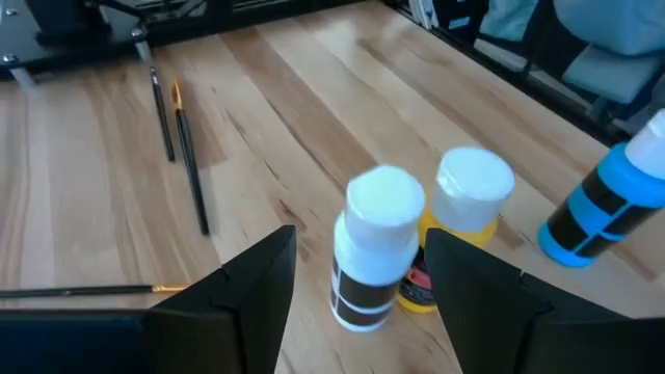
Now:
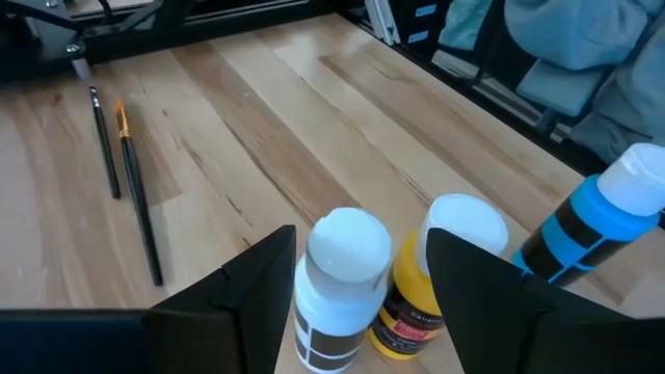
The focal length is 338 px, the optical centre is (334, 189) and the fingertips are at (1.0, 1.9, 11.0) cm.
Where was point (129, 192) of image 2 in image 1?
[182, 157]
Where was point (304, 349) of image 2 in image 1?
[335, 297]
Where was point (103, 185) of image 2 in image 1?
[160, 150]
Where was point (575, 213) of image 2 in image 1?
[601, 180]
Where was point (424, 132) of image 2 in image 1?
[457, 111]
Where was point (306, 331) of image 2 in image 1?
[337, 276]
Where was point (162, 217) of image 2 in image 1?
[210, 179]
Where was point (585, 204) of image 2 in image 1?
[612, 171]
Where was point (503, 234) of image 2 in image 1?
[507, 185]
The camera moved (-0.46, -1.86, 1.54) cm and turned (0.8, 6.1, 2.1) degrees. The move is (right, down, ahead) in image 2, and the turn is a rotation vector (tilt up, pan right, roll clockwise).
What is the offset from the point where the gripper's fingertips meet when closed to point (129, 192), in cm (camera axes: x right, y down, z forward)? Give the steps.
In image 1: (182, 157)
Lens distortion: small
With the camera's turn undone = (182, 157) rotated by (-0.8, -6.1, -2.1) degrees = (136, 167)
Parallax in y = 167 - 192 = -25 px
Pixels from centre = 167 - 189 = -22 px
Depth = (focal length * move down - pixels from centre * move ahead) / parallax = (338 * (-1.86) - (-22) * 1.54) / (-25) = (-628.68 - (-33.88)) / (-25) = -594.8 / (-25) = 23.8 cm
Right of the camera ≈ -14.6 cm
Down from the camera ≈ 0.2 cm
Offset = (right, down, depth) - fingertips = (-14.6, 0.2, 23.8) - (1.0, 1.9, 11.0) = (-15.6, -1.7, 12.8) cm
Would closing now pinch that exact spot? no
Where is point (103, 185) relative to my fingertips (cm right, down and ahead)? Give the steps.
In image 1: (160, 150)
Lens distortion: small
With the camera's turn undone = (160, 150) rotated by (-0.8, -6.1, -2.1) degrees = (111, 160)
Parallax in y = 160 - 185 = -25 px
Pixels from centre = 160 - 189 = -29 px
Depth = (focal length * move down - pixels from centre * move ahead) / parallax = (338 * (-1.86) - (-29) * 1.54) / (-25) = (-628.68 - (-44.66)) / (-25) = -584.02 / (-25) = 23.4 cm
Right of the camera ≈ -16.2 cm
Down from the camera ≈ -0.3 cm
Offset = (right, down, depth) - fingertips = (-16.2, -0.3, 23.4) - (1.0, 1.9, 11.0) = (-17.2, -2.2, 12.4) cm
Would closing now pinch that exact spot? no
